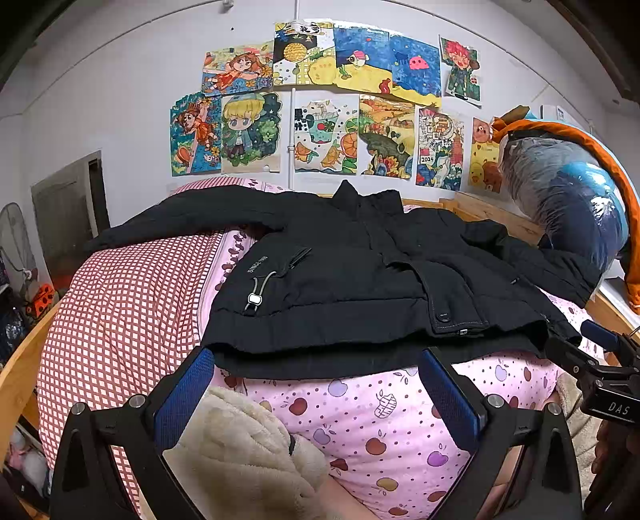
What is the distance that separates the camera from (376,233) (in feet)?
1.90

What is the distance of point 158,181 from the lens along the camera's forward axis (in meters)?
0.89

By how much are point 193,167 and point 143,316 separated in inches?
34.95

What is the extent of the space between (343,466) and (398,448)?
0.06 metres

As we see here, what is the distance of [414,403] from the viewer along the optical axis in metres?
0.19

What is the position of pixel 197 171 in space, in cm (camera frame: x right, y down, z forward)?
(-50.3, -45.7, 89.3)

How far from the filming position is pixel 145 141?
793mm

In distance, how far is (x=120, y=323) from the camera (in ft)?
0.71

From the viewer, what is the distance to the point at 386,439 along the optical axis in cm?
18.1

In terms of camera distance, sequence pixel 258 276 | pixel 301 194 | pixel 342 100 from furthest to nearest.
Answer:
pixel 342 100 > pixel 301 194 > pixel 258 276

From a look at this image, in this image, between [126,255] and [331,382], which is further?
[126,255]

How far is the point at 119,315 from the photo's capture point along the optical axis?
0.722ft

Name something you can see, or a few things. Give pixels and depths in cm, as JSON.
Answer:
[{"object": "cream fleece garment", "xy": [248, 453], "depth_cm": 15.0}, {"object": "red checked cover", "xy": [119, 303], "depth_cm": 23.0}, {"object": "large black padded jacket", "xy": [352, 281], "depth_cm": 24.6}]

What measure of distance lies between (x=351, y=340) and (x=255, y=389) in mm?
118

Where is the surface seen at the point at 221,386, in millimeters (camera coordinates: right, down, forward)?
(-105, 119, 241)

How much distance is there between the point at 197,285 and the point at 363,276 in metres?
0.22

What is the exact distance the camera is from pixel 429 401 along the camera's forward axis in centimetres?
18.4

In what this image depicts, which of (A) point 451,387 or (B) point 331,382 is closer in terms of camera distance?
(A) point 451,387
